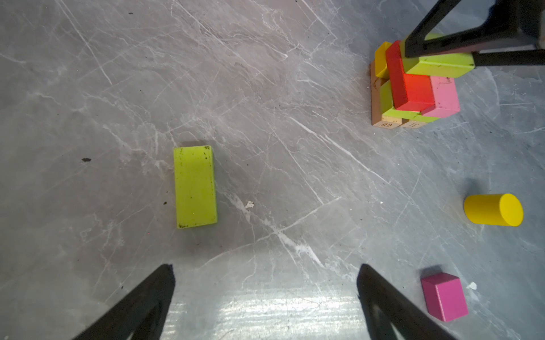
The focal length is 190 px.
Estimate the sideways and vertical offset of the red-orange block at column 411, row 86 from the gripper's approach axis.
Right: 13.5 cm, up: 7.1 cm.
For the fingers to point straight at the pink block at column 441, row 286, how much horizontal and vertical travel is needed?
Right: 16.6 cm, down: 8.6 cm.
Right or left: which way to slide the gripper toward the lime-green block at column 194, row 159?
Left.
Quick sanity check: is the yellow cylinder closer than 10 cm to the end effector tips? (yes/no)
No.
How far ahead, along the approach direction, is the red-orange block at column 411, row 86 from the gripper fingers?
Approximately 12.2 cm.
